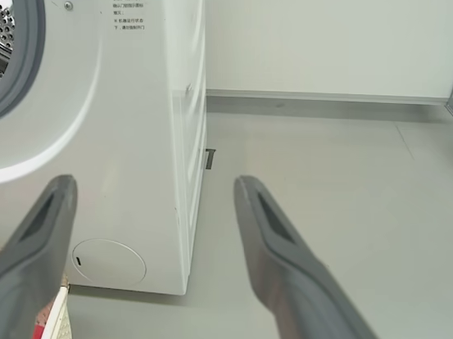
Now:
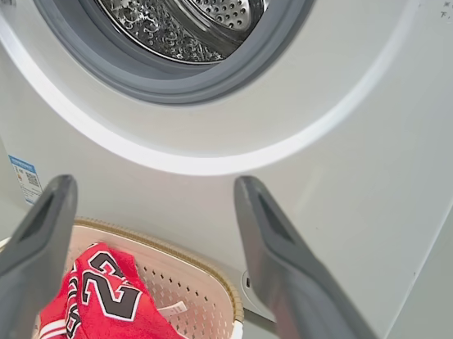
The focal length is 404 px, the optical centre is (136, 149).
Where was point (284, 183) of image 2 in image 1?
[76, 171]
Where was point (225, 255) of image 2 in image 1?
hidden
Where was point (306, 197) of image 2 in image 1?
[88, 175]
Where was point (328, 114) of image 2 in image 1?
[81, 109]
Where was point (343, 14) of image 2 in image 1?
[65, 36]
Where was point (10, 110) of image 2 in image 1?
out of view
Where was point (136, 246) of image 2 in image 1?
out of view
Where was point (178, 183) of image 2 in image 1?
out of view
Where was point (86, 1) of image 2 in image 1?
out of view
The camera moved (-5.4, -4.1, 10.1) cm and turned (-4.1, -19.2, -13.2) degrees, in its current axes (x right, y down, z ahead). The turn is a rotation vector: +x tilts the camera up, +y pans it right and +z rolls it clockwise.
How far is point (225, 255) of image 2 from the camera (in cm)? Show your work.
In image 1: hidden, so can't triangulate
Depth by eye: about 46.5 cm
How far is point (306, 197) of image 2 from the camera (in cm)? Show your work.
In image 1: (88, 175)
Lens distortion: small
Without the rotation = (88, 175) rotated by (4.1, 19.2, 13.2) degrees = (222, 150)
Parallax in x = 222 - 306 = -84 px
Pixels from centre = 222 - 136 = 86 px
Depth = (focal length * move right - pixels from centre * move ahead) / parallax = (404 * (-5.4) - 86 * 10.1) / (-84) = (-2181.6 - 868.6) / (-84) = -3050.2 / (-84) = 36.3 cm
